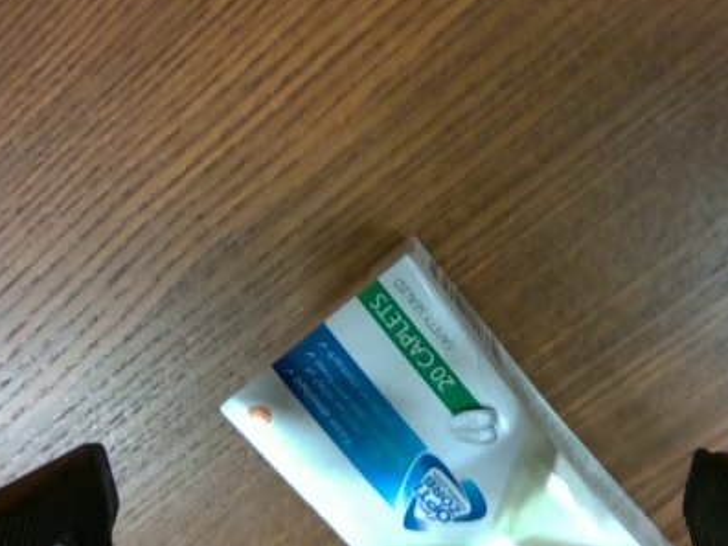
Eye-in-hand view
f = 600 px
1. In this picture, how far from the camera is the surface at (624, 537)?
11.8 cm
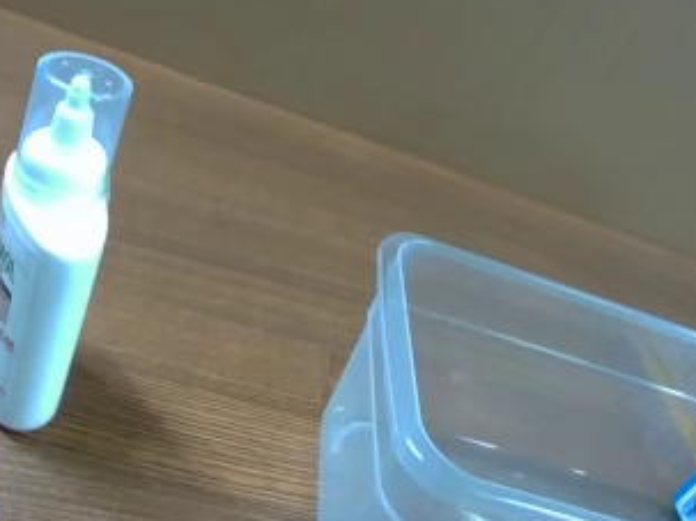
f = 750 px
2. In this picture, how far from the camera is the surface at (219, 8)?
55.9 cm
